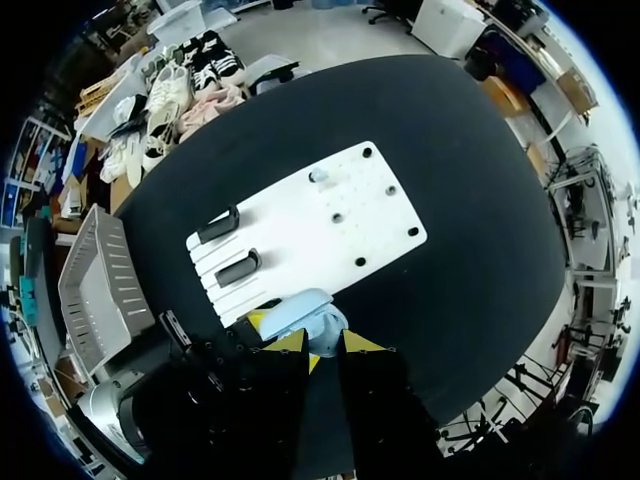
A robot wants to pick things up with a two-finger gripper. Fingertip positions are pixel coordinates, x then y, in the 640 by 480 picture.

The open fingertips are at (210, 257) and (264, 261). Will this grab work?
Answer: No

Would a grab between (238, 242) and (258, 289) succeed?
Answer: Yes

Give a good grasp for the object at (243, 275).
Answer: [[236, 254], [251, 283]]

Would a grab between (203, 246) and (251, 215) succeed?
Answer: Yes

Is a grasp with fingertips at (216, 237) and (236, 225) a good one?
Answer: No

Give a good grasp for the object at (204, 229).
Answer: [[218, 214], [230, 241]]

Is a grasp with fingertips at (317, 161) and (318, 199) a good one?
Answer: Yes

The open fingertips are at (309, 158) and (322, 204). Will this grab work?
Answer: Yes

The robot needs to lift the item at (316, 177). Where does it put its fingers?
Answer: [[304, 180], [335, 179]]

